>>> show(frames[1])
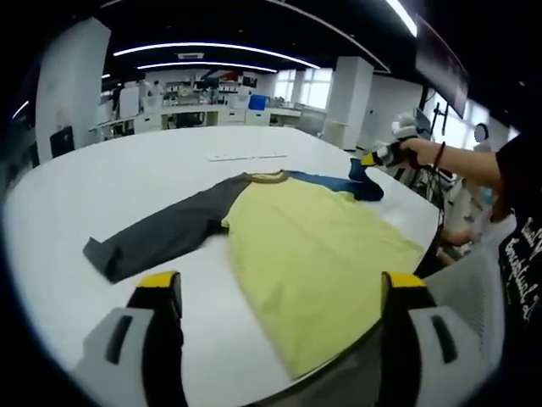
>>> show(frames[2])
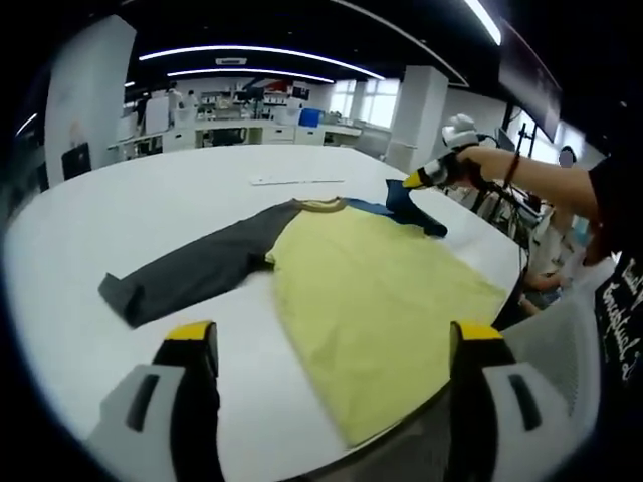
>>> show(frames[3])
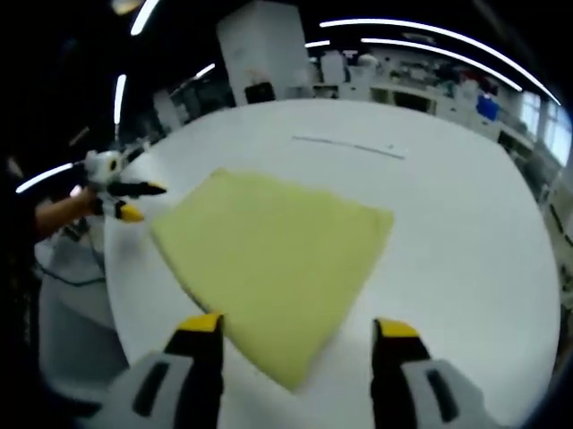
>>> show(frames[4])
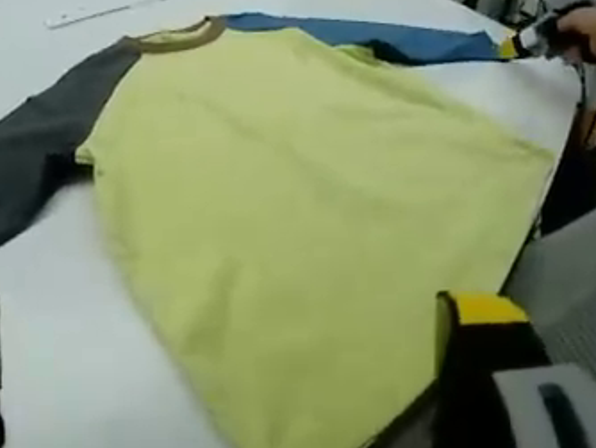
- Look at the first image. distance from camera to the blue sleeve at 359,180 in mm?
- The distance from the camera to the blue sleeve at 359,180 is 510 millimetres.
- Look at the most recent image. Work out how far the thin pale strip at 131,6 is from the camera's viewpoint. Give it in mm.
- Measured from the camera, the thin pale strip at 131,6 is 455 millimetres away.
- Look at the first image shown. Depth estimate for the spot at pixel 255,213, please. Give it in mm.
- The camera sees the spot at pixel 255,213 at a depth of 345 millimetres.
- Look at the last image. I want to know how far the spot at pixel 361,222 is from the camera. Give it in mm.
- The camera sees the spot at pixel 361,222 at a depth of 256 millimetres.
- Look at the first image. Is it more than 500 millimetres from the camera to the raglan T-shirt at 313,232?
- nope
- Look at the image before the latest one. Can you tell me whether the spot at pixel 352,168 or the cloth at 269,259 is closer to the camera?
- Comparing the spot at pixel 352,168 and the cloth at 269,259, the smaller distance from the camera belongs to the cloth at 269,259.
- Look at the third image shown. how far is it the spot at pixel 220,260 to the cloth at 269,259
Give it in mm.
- Measured in 3D, the distance from the spot at pixel 220,260 to the cloth at 269,259 is 64 millimetres.
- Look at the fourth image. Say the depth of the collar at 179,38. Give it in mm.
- Relative to the camera, the collar at 179,38 sits at a depth of 376 millimetres.
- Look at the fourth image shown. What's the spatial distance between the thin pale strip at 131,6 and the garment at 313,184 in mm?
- The distance separating the thin pale strip at 131,6 and the garment at 313,184 is roughly 430 millimetres.
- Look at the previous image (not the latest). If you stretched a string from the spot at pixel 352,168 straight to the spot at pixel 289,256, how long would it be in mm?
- Between the spot at pixel 352,168 and the spot at pixel 289,256, the distance is 208 millimetres.
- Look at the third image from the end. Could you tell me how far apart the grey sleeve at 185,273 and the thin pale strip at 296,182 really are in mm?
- The Euclidean distance from the grey sleeve at 185,273 to the thin pale strip at 296,182 measures 429 millimetres.
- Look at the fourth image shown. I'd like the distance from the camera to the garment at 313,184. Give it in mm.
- The garment at 313,184 appears at a camera distance of 272 millimetres.
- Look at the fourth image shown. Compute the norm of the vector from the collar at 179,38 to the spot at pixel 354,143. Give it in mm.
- The Euclidean distance from the collar at 179,38 to the spot at pixel 354,143 measures 241 millimetres.
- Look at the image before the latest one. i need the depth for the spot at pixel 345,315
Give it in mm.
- The camera is separated from the spot at pixel 345,315 by 155 millimetres.
